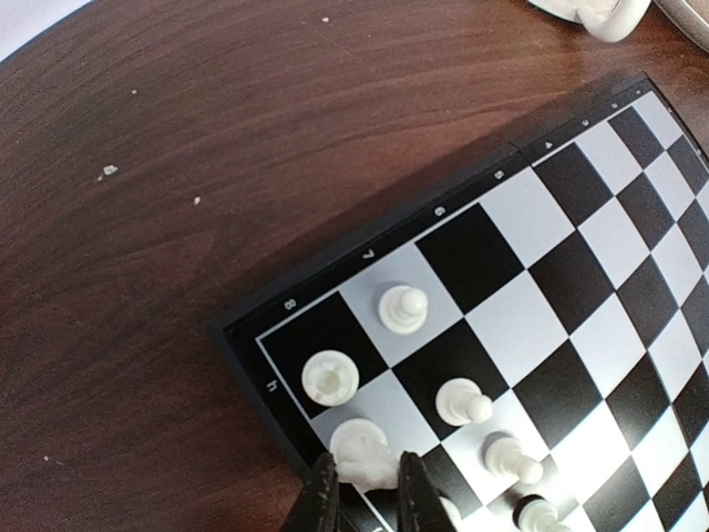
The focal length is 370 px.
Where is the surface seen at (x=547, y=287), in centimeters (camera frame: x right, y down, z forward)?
(7.0, 0.4, 13.1)

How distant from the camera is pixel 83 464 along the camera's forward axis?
0.389 ft

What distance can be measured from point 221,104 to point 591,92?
0.680 feet

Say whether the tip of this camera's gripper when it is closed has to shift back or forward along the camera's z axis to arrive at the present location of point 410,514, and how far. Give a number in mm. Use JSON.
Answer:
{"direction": "back", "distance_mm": 25}

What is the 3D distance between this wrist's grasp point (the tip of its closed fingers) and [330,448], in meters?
0.016

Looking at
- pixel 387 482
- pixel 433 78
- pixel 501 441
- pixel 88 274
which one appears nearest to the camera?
pixel 387 482

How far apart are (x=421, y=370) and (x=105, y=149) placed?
181 mm

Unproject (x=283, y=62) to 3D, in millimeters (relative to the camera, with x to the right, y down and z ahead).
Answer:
(-42, -108, 165)

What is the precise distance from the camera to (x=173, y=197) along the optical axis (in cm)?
14.6

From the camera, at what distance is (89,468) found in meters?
0.119

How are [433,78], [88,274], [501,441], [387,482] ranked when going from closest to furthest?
[387,482] → [501,441] → [88,274] → [433,78]

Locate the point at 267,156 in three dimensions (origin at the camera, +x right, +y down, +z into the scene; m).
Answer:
(-0.042, -0.052, 0.153)

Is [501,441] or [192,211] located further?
[192,211]

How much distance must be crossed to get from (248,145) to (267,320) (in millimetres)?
82

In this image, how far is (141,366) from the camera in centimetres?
13.1

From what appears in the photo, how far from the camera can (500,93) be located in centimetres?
16.9

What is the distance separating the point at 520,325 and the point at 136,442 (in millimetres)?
159

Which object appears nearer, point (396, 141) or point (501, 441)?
point (501, 441)

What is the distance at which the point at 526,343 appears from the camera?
4.96 inches

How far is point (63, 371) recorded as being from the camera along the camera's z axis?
4.98 inches

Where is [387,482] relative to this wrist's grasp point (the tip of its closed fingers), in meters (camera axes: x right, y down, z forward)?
(0.005, -0.001, -0.008)

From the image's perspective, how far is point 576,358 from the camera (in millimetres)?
126

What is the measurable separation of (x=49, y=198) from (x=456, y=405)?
0.694 ft

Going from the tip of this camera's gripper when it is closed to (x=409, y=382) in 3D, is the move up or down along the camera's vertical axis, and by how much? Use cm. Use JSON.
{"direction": "up", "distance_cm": 1.7}

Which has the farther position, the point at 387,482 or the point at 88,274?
the point at 88,274

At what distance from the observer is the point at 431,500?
0.068 m
